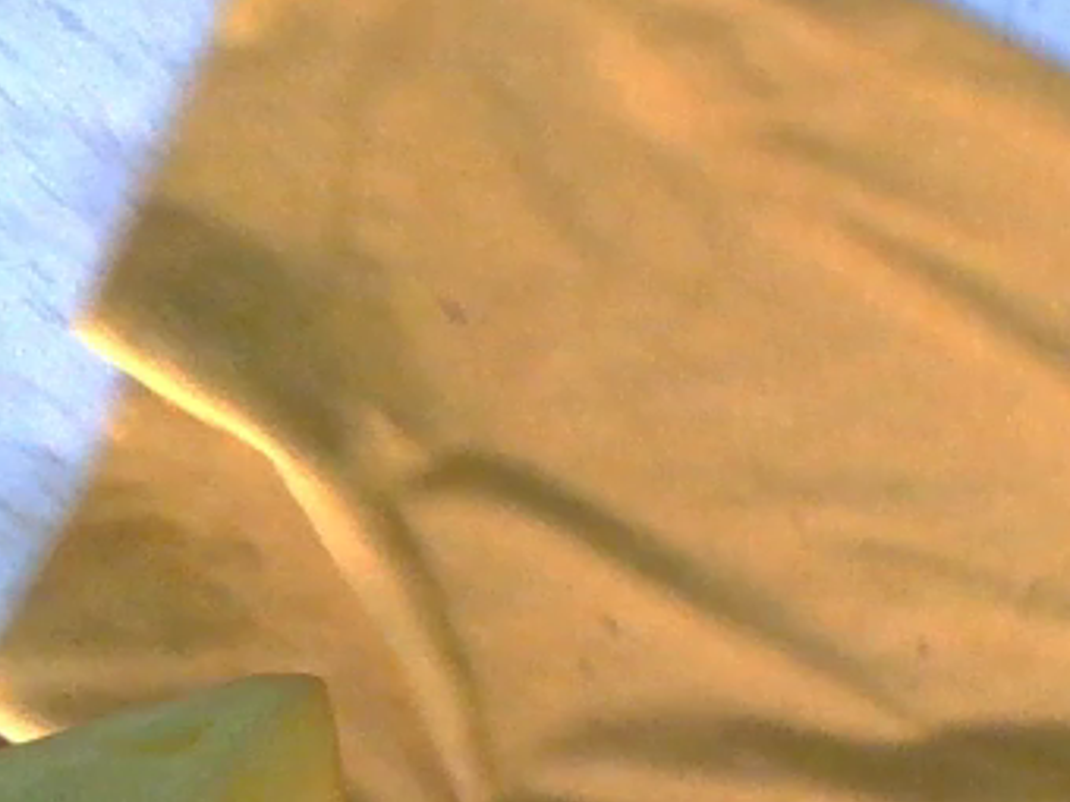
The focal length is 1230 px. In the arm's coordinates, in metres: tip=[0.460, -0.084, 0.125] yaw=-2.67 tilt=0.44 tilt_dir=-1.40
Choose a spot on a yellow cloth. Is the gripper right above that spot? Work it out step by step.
Yellow cloth: at (687, 369)
Where the gripper would land: (623, 469)
Offset right in the picture ≈ 0.010 m
Offset up in the picture ≈ 0.016 m
Picture right, in the arm's axes = (cos(yaw), sin(yaw)) = (cos(-2.67), sin(-2.67)) = (-0.891, -0.454)
Picture up, in the arm's axes = (-sin(yaw), cos(yaw)) = (0.454, -0.891)
Move = offset right × picture right + offset up × picture up = 0.010 × (-0.891, -0.454) + 0.016 × (0.454, -0.891) = (-0.002, -0.019) m
Target = tip + move = (0.460, -0.084) + (-0.002, -0.019) = (0.458, -0.103) m
Distance to move = √((-0.002)² + (-0.019)²) = 0.019 m
Lined up (within 0.02 m)? 0.019 < 0.02, so yes
